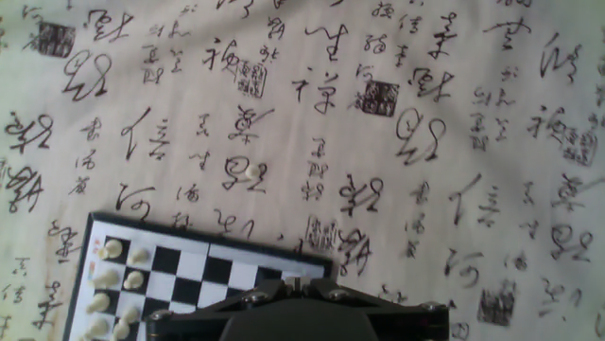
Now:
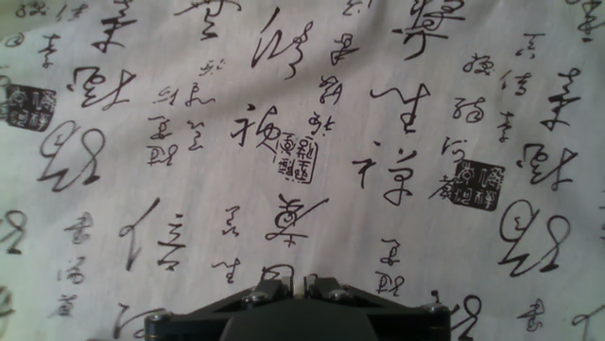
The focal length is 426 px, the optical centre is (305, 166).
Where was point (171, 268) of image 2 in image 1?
[159, 158]
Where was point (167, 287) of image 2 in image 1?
[157, 171]
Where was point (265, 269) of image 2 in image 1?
[228, 160]
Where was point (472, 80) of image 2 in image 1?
[378, 22]
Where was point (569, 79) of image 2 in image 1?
[449, 20]
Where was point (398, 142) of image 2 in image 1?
[325, 68]
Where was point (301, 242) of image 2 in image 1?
[254, 142]
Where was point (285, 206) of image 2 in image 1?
[243, 114]
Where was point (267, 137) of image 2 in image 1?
[229, 63]
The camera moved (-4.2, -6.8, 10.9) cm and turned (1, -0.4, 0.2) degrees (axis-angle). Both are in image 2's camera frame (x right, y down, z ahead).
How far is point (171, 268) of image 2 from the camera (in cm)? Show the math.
Match in image 1: (159, 158)
Lens distortion: small
Corrected for the turn = (159, 158) rotated by (-1, 0.4, -0.2) degrees = (162, 166)
Disparity in y = 166 - 268 = -102 px
Pixels from centre = 166 - 166 = 0 px
Depth = (focal length * move down - pixels from centre * move ahead) / disparity = (426 * (-6.8) - 0 * 10.9) / (-102) = (-2896.8 - 0) / (-102) = -2896.8 / (-102) = 28.4 cm
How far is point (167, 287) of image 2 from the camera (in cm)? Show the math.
Match in image 1: (157, 171)
Lens distortion: small
Corrected for the turn = (157, 171) rotated by (-1, 0.4, -0.2) degrees = (160, 179)
Disparity in y = 179 - 287 = -108 px
Pixels from centre = 179 - 166 = 13 px
Depth = (focal length * move down - pixels from centre * move ahead) / disparity = (426 * (-6.8) - 13 * 10.9) / (-108) = (-2896.8 - 141.7) / (-108) = -3038.5 / (-108) = 28.1 cm
